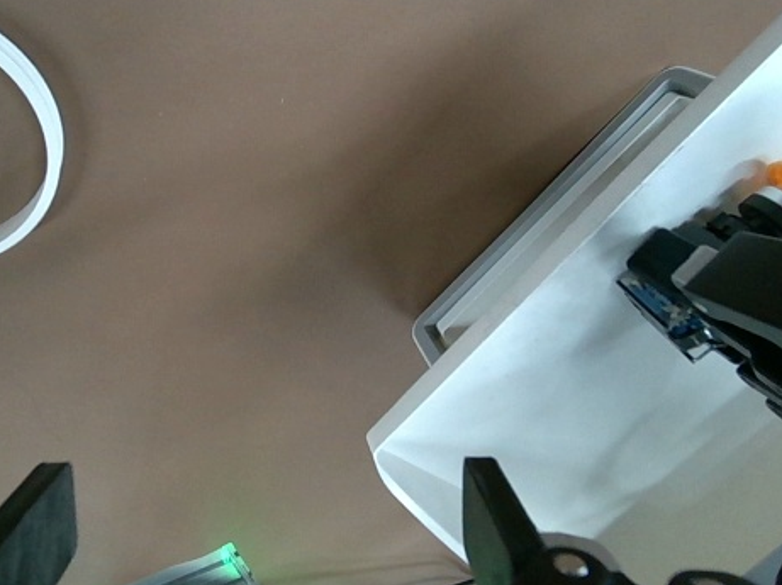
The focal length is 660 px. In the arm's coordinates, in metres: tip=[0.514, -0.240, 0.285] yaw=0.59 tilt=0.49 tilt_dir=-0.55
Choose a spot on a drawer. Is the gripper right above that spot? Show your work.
Drawer: at (580, 372)
Spot straight below the gripper: (192, 97)
Error right in the image: about 0.185 m
Error up in the image: about -0.117 m
Image right, in the arm's axes = (cos(yaw), sin(yaw)) = (cos(0.59), sin(0.59)) = (0.831, 0.556)
Image up, in the arm's axes = (-sin(yaw), cos(yaw)) = (-0.556, 0.831)
Move = error right * image right + error up * image up = 0.185 * (0.831, 0.556) + (-0.117) * (-0.556, 0.831) = (0.219, 0.006) m
Target = tip + move = (0.514, -0.240) + (0.219, 0.006) = (0.733, -0.234) m
Distance to move = sqrt(0.219^2 + 0.006^2) = 0.219 m
Lined up (within 0.02 m)? 0.219 >= 0.02, so no
